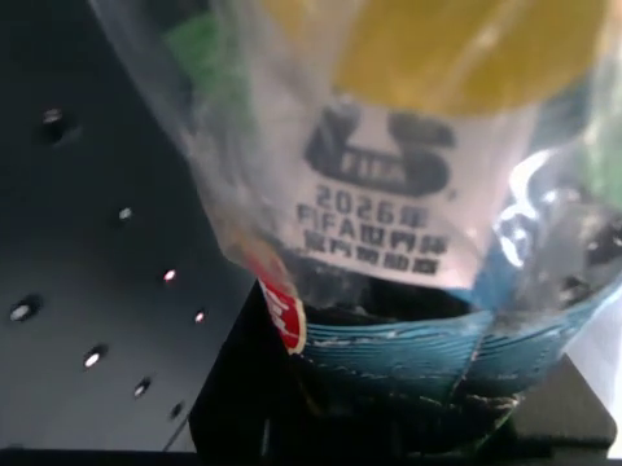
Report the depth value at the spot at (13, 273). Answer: 7.7 cm
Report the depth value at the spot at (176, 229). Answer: 11.0 cm
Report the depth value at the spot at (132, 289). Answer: 10.4 cm
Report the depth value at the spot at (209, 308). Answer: 13.6 cm
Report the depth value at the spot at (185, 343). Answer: 13.2 cm
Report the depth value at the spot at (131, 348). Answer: 11.1 cm
